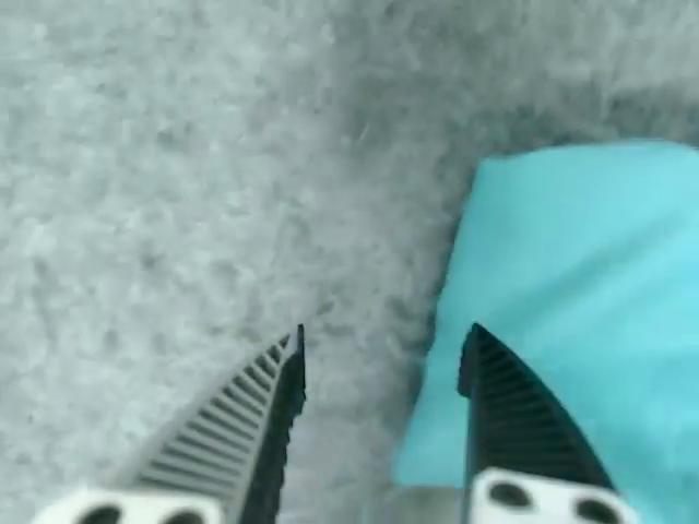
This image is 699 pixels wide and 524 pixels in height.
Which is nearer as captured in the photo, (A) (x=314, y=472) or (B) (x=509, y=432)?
(B) (x=509, y=432)

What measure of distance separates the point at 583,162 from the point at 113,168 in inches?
6.53

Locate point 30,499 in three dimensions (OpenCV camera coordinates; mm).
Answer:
(-140, 104, 215)

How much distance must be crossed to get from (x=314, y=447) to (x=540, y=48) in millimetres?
178

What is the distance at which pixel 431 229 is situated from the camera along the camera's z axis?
0.187 m

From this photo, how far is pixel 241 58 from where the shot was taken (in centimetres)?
16.7

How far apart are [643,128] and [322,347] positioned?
5.72 inches

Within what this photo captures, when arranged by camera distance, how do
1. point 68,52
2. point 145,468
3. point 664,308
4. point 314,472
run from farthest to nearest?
point 314,472
point 664,308
point 68,52
point 145,468

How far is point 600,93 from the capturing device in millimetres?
174

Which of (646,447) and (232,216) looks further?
(646,447)

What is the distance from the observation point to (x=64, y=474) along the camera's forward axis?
0.212 m

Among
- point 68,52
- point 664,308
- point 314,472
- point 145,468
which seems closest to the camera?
point 145,468

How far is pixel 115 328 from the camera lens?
7.63 inches

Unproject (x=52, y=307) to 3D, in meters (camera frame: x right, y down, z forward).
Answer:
(-0.114, 0.017, 0.190)

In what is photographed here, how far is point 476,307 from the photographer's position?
0.193m

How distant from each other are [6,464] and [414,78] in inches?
9.03

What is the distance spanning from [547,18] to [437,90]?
43mm

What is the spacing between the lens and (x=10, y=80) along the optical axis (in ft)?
0.544

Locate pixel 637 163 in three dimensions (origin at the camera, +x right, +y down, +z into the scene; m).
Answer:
(0.100, -0.035, 0.172)

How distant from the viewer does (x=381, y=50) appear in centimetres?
16.8

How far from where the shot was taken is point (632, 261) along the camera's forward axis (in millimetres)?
188

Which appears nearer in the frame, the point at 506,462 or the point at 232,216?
the point at 506,462

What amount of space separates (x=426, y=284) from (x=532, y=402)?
0.099 metres
